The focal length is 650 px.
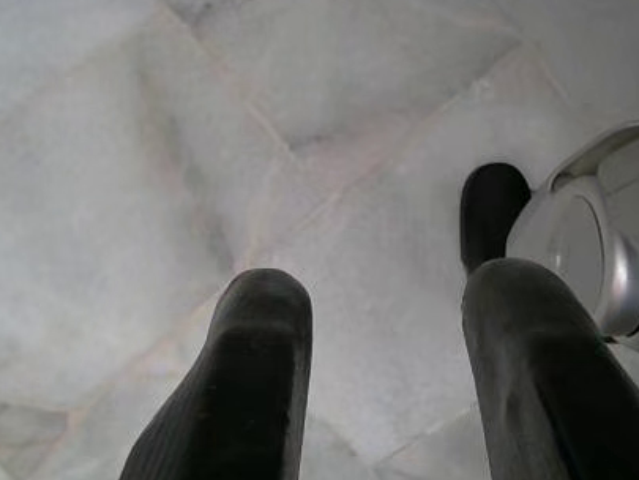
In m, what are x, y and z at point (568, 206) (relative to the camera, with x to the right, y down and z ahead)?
(0.127, -0.017, 0.321)

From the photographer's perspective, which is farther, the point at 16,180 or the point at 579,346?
the point at 16,180

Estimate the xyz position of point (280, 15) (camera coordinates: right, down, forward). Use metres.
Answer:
(-0.038, -0.219, 0.631)

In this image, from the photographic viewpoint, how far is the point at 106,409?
2.205 feet

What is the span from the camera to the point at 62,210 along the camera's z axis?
26.12 inches

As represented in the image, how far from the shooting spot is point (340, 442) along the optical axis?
2.140 ft

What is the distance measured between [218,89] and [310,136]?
0.102 meters

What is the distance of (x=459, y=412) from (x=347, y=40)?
0.387 meters

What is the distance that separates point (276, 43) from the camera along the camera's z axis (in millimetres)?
633

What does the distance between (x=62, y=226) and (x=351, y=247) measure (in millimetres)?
295

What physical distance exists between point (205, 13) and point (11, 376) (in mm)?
422

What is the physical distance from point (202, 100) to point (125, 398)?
1.036 ft

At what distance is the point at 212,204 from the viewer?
65.0 cm

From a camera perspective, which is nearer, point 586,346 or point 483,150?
point 586,346

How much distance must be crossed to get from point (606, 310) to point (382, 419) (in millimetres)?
401

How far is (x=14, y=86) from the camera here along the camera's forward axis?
0.658 m

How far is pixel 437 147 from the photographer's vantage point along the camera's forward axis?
62.8cm

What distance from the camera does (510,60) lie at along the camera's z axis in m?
0.617

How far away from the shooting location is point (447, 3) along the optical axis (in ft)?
2.031

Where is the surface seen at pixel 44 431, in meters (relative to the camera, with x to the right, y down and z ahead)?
(-0.287, 0.201, 0.678)
